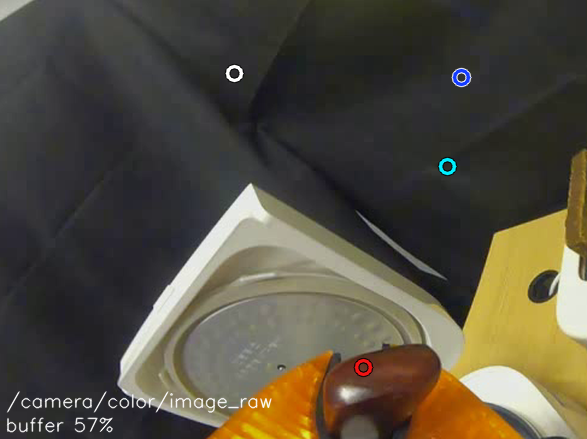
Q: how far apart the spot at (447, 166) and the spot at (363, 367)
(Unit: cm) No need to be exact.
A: 55
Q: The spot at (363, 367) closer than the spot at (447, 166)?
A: Yes.
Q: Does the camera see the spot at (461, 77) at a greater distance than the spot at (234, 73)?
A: No.
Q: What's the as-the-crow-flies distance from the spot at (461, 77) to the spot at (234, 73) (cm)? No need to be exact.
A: 39
